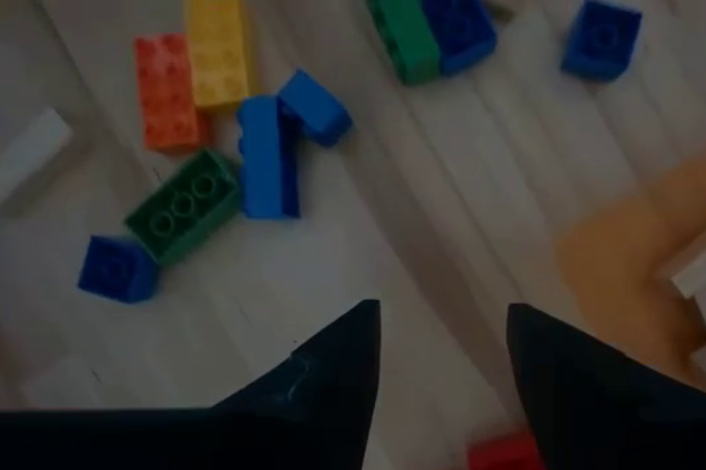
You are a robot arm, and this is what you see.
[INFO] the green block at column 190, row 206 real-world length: 7 cm.
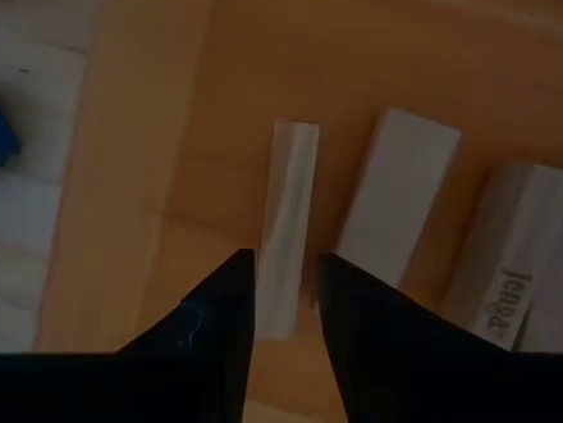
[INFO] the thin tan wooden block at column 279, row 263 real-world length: 7 cm.
